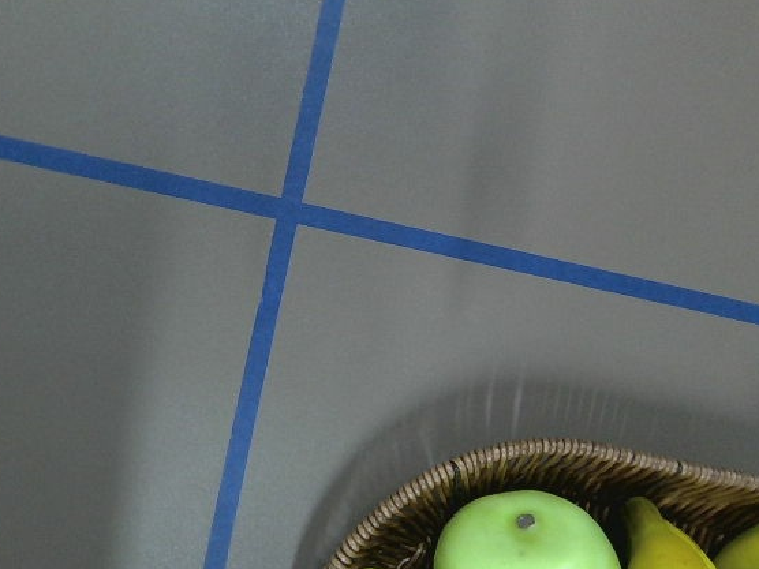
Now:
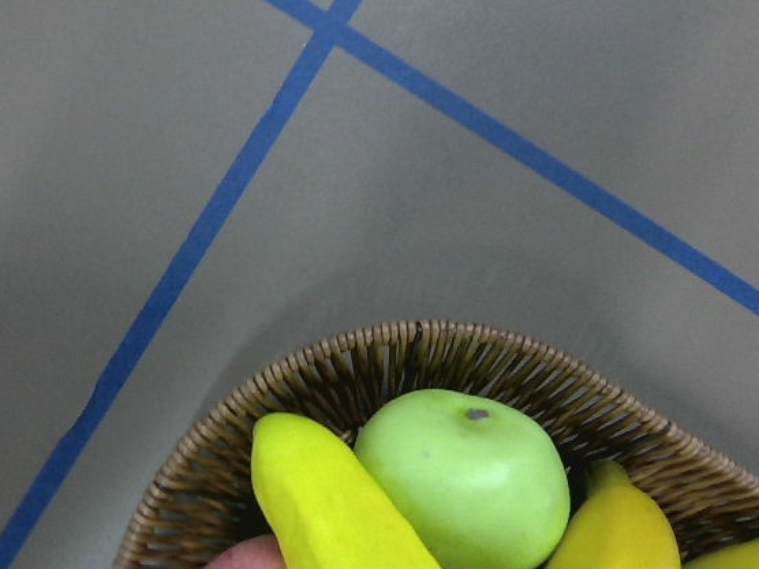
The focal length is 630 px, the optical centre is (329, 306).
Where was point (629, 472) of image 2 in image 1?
[658, 500]
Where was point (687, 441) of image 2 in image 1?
[699, 473]
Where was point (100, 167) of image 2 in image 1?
[136, 404]
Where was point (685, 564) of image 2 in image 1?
[722, 549]
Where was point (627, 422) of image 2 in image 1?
[645, 471]
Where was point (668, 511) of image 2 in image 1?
[698, 514]
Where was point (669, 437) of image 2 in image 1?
[683, 475]
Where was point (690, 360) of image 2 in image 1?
[681, 376]
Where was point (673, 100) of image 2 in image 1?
[605, 160]
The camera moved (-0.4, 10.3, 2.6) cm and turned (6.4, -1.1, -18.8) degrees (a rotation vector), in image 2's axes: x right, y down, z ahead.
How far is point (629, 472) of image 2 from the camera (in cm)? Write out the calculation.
In image 1: (658, 500)
Lens distortion: small
With the camera's turn undone = (658, 500) rotated by (-6.4, 1.1, 18.8) degrees = (594, 687)
Shift in y = 687 - 472 = 215 px
Pixels from centre = 687 - 306 = 381 px
Depth = (focal length * move down - pixels from centre * move ahead) / shift = (630 * 10.3 - 381 * 2.6) / 215 = (6489 - 990.6) / 215 = 5498.4 / 215 = 25.6 cm
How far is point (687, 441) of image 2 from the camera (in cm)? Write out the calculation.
In image 1: (699, 473)
Lens distortion: small
With the camera's turn undone = (699, 473) rotated by (-6.4, 1.1, 18.8) degrees = (643, 673)
Shift in y = 673 - 441 = 232 px
Pixels from centre = 673 - 306 = 367 px
Depth = (focal length * move down - pixels from centre * move ahead) / shift = (630 * 10.3 - 367 * 2.6) / 232 = (6489 - 954.2) / 232 = 5534.8 / 232 = 23.9 cm
